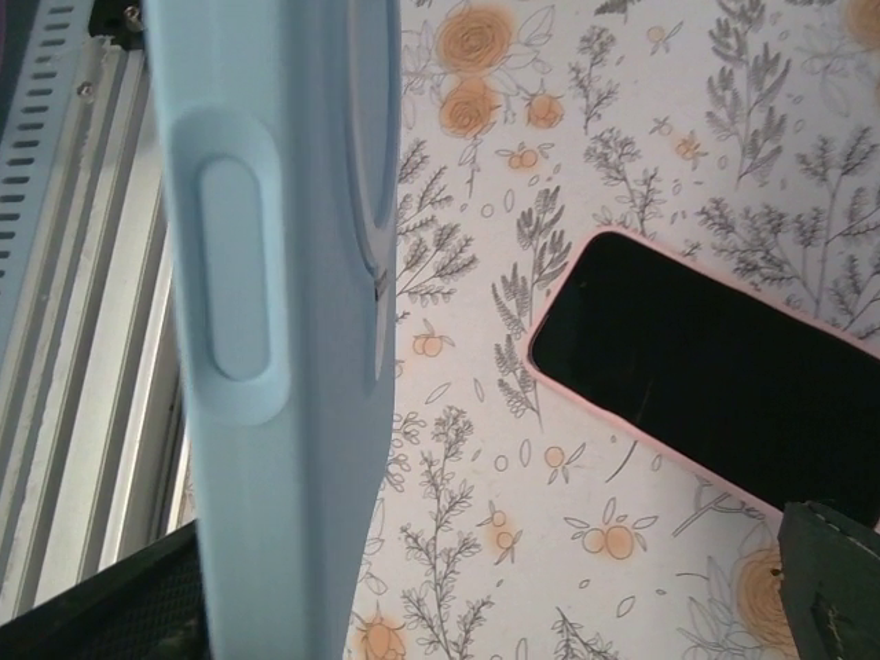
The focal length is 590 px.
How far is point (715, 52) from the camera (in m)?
0.28
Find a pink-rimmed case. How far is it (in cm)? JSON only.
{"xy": [700, 268], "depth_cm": 25.5}
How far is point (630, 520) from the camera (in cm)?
23.8
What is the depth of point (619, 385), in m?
0.24
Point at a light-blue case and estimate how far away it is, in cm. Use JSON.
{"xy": [275, 69], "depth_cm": 4.5}
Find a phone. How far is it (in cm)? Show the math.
Location: (756, 395)
Endpoints: (689, 466), (776, 303)
Apparent span = √((776 - 689)² + (466 - 303)²) = 185 px
Actual span ≈ 7.4 cm
Distance from the camera = focal length · actual span / apparent span = 590 · 7.4 / 185 = 23.6 cm
